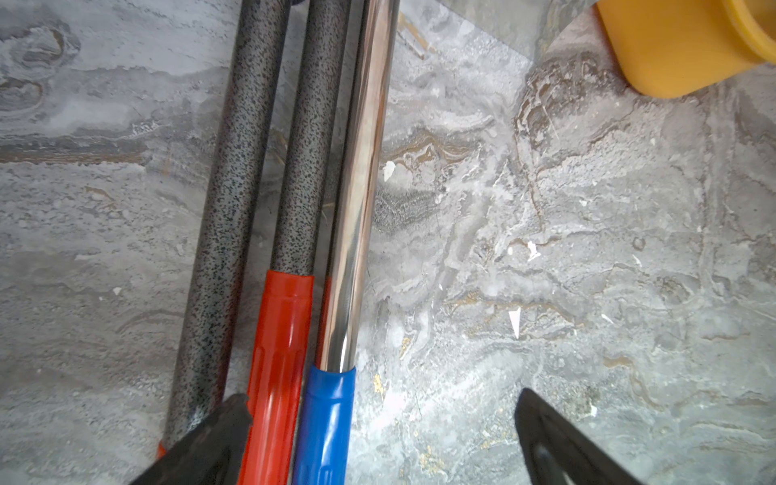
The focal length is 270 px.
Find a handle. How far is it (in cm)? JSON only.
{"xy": [327, 408], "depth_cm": 13.4}
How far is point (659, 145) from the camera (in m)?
0.23
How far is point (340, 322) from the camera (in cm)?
13.8
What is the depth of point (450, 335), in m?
0.18
